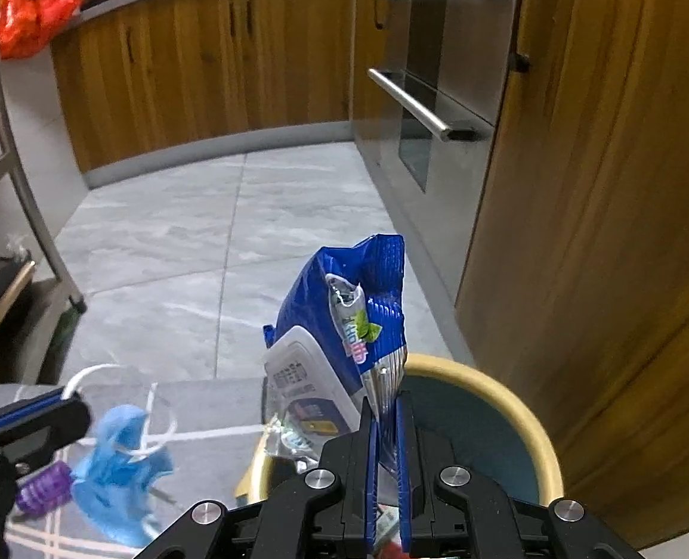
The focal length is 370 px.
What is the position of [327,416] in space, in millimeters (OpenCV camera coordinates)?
(-8, 61, 155)

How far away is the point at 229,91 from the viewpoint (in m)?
1.23

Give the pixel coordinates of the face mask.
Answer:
(119,470)

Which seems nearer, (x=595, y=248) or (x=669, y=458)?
(x=669, y=458)

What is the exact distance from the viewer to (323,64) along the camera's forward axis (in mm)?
1223

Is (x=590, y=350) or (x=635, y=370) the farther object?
(x=590, y=350)

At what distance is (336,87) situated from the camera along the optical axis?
4.250 ft

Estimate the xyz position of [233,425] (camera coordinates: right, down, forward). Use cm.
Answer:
(-11.0, 13.7, 32.2)

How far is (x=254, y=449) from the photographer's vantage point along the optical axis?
0.30 meters

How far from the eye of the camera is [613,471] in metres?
0.22

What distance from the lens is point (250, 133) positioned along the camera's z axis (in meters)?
1.37

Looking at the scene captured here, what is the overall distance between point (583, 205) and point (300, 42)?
49.69 inches

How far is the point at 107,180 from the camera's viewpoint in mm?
1342

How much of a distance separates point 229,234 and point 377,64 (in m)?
0.62

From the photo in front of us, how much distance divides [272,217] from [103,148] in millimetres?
941

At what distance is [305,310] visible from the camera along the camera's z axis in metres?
0.14

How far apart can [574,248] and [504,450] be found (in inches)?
7.97

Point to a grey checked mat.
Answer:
[59,543]

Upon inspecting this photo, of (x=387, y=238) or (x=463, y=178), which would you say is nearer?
(x=387, y=238)

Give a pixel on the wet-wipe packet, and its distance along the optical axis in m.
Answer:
[352,328], 0.111 m
